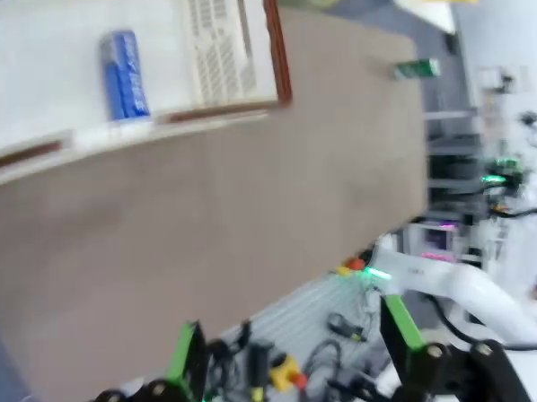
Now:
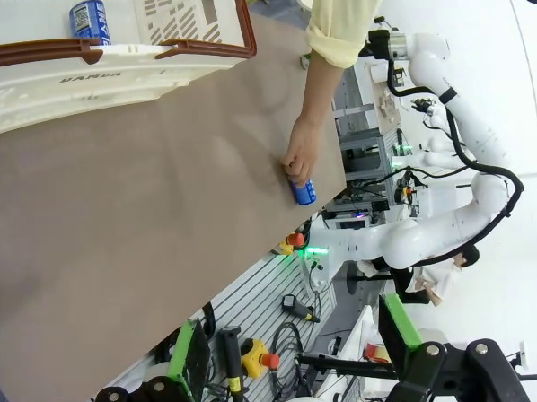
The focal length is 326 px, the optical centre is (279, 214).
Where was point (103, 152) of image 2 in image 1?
[136, 185]
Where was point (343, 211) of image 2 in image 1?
[431, 218]
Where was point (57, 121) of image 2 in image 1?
[87, 156]
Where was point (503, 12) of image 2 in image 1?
out of view
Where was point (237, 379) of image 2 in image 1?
[260, 389]
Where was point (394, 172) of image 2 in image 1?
[489, 187]
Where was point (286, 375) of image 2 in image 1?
[318, 388]
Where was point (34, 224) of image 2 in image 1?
[63, 253]
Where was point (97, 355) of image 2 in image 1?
[113, 364]
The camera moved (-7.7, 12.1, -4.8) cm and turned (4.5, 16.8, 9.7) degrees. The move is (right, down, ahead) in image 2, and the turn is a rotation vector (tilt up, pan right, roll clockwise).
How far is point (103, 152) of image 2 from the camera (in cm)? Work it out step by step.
Same point in image 1: (136, 185)
Lens distortion: too large to triangulate
Estimated depth ~ 40.5 cm
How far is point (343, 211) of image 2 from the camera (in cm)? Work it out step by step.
Same point in image 1: (431, 218)
Lens distortion: too large to triangulate
Estimated depth ~ 311.2 cm
